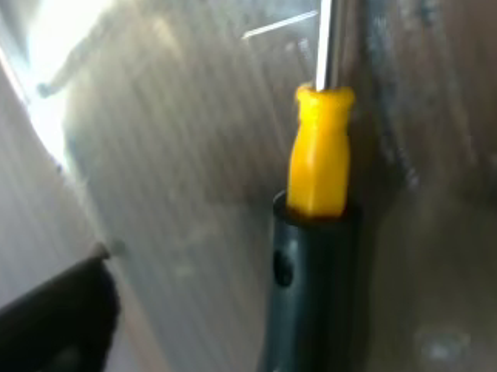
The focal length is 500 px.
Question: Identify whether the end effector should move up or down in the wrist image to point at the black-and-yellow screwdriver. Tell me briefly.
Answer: It has to go down to point at the black-and-yellow screwdriver.

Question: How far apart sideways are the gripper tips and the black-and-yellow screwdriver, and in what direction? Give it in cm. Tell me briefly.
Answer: That's 0.2 centimetres left.

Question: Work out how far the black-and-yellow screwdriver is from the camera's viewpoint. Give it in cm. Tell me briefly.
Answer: I'd estimate 10.5 centimetres.

